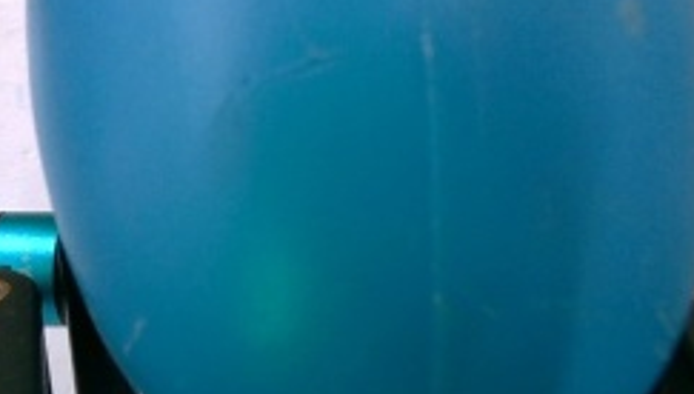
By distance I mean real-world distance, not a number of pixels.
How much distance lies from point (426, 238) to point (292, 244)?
0.45 inches

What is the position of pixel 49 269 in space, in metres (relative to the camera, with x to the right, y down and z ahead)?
(-0.042, 0.010, 0.083)

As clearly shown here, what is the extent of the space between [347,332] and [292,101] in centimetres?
2.1

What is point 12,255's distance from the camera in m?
0.084

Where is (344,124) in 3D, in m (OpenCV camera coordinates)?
(0.000, -0.006, 0.051)

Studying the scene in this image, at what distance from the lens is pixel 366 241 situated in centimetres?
5.4

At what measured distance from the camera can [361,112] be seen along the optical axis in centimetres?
5.1

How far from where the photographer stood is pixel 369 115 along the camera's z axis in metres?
0.051

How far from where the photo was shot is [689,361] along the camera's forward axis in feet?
0.239

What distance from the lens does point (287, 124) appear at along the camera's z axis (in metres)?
0.052

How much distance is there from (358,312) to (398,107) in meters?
0.018

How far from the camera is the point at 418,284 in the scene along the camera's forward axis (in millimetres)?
55

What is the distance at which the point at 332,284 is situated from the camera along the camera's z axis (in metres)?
0.055

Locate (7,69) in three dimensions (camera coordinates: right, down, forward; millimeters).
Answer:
(-157, -59, 265)

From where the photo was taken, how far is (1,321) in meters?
0.068

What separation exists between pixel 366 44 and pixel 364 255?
0.058 feet
